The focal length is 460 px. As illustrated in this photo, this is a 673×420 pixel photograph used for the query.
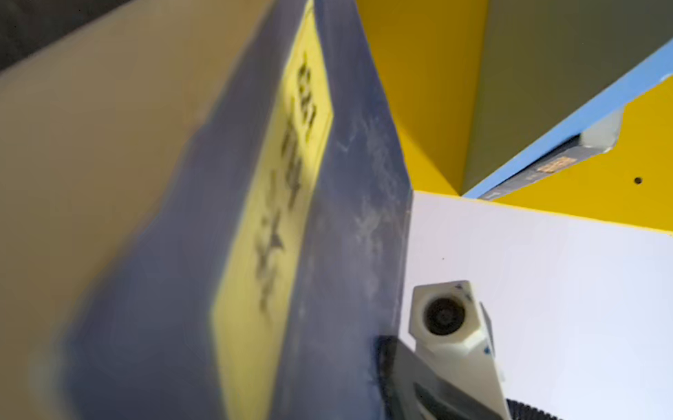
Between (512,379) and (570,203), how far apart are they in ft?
1.36

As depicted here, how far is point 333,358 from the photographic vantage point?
108mm

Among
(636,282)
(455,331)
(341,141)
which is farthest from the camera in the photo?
(636,282)

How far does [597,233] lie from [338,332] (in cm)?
78.4

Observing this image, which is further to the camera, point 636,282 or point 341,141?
point 636,282

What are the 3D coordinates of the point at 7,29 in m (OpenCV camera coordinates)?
(-0.053, -0.027, 0.068)

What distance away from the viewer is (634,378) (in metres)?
0.75

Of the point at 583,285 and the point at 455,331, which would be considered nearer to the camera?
the point at 455,331

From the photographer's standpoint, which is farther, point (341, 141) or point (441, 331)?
point (441, 331)

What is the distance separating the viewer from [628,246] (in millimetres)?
782

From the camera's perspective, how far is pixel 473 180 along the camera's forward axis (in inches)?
15.11

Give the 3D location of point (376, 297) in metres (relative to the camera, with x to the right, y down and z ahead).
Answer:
(0.011, 0.025, 0.144)

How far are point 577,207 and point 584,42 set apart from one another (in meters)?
0.25

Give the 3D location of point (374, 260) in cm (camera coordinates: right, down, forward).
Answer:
(1.1, 1.4, 14.3)

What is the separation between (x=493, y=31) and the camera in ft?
1.29

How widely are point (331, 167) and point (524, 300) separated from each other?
0.73 meters

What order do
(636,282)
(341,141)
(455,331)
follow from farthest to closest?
(636,282) > (455,331) > (341,141)

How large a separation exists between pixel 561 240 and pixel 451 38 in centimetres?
46.7

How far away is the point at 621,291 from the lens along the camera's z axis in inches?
30.31

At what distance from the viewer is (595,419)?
2.424ft

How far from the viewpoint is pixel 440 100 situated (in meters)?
0.43

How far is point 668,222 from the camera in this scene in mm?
419
